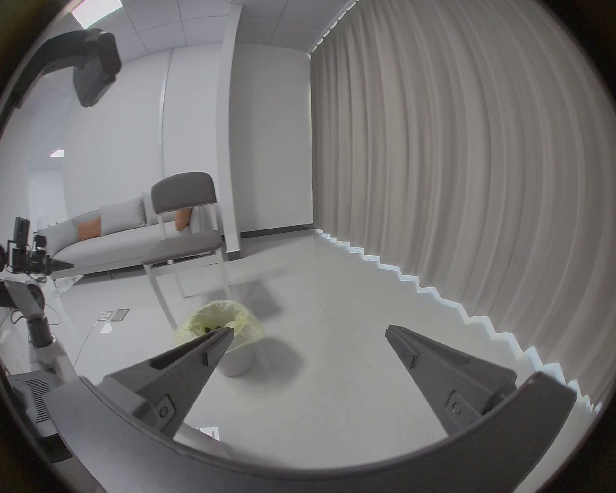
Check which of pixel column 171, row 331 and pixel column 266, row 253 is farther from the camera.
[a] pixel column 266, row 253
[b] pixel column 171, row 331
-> a
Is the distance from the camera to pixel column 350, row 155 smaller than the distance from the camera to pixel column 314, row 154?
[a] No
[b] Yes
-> b
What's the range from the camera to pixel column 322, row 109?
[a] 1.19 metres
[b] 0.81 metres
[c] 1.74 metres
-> c
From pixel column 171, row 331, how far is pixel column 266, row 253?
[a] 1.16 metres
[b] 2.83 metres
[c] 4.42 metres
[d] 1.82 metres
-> a
